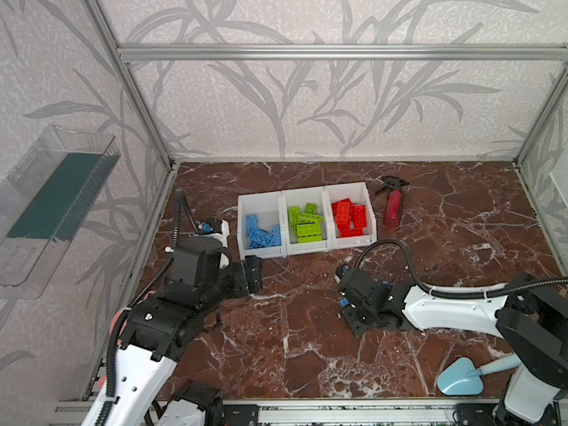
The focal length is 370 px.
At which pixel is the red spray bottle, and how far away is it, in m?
(394, 200), 1.077 m
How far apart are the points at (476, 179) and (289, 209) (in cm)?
60.1
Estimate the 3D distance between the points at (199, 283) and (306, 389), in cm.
41.4
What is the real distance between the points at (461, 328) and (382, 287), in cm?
17.9
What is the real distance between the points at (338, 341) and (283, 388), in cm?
15.6
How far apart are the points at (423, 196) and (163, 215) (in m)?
0.782
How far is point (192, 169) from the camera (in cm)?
121.6
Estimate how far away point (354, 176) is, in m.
1.187
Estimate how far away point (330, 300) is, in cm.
92.5
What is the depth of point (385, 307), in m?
0.650
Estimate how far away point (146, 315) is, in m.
0.484
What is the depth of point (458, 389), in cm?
79.1
